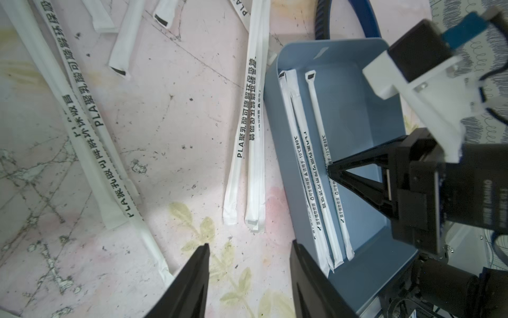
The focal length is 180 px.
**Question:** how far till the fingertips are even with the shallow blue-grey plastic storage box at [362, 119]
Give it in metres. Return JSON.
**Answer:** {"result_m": 0.189}

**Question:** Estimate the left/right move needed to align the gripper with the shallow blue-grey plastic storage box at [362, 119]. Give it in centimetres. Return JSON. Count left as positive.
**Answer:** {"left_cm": -16.2}

